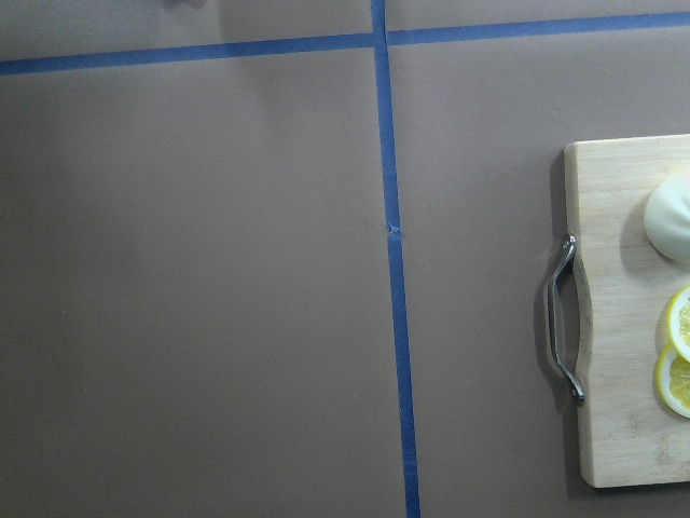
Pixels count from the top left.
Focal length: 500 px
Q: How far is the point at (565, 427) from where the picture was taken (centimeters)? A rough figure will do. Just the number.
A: 36
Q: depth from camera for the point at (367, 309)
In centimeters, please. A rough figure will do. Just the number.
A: 35
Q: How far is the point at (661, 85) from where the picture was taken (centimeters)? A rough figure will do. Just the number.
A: 35
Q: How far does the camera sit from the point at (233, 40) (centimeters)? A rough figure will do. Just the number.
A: 35
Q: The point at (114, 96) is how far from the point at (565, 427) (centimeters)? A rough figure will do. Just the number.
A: 39
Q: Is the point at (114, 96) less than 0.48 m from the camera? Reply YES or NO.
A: YES
